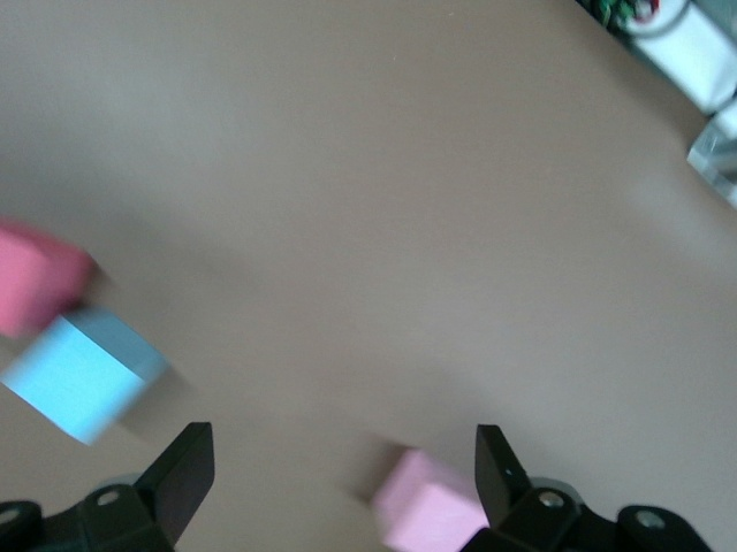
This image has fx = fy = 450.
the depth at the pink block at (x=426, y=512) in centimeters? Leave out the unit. 34
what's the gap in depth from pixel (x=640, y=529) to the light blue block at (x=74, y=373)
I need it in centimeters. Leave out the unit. 21
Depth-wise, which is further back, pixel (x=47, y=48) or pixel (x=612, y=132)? pixel (x=612, y=132)
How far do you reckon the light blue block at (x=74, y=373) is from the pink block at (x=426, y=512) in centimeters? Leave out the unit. 27
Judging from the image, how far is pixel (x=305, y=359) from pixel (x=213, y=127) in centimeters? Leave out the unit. 21
